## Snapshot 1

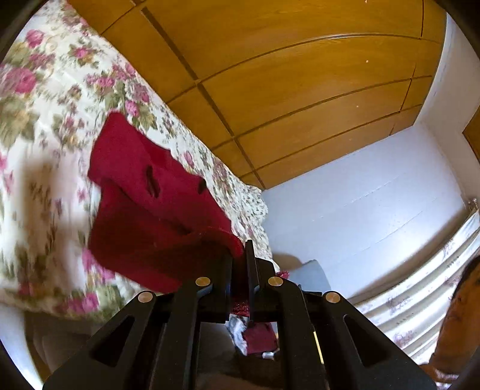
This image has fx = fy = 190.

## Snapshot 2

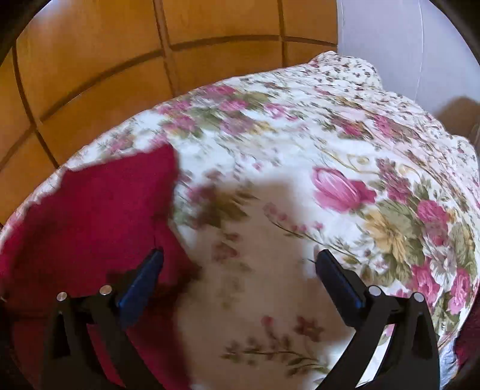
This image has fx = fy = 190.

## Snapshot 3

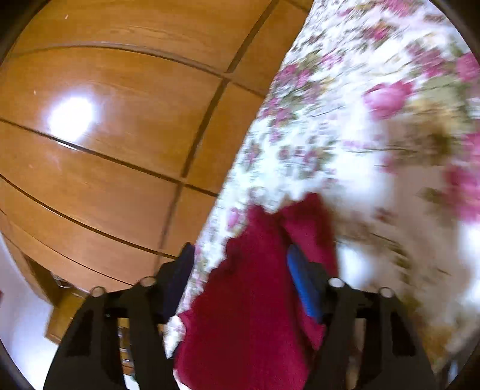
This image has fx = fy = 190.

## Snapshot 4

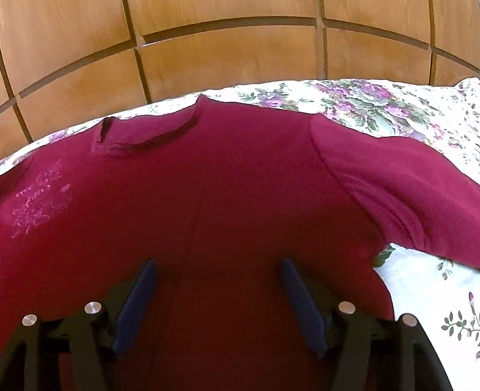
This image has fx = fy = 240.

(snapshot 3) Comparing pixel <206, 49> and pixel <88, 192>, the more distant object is pixel <88, 192>.
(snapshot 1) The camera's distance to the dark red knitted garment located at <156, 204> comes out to 32.1 cm.
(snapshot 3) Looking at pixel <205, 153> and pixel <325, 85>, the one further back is pixel <205, 153>.
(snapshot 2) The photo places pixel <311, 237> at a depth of 12.4 cm.
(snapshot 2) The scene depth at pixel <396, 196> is 13.8 cm.
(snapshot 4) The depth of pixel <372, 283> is 10.2 cm.
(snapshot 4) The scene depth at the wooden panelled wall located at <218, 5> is 35.7 cm.
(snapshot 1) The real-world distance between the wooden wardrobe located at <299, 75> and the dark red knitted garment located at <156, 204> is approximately 79.3 cm.
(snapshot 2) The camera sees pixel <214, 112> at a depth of 29.4 cm.
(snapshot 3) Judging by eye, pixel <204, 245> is 55.8 cm from the camera.
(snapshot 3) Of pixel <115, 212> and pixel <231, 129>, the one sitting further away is pixel <115, 212>.
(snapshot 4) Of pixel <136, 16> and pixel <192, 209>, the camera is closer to pixel <192, 209>.
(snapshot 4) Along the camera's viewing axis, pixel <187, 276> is 11.7 cm out.
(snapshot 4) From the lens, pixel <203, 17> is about 37.1 cm away.
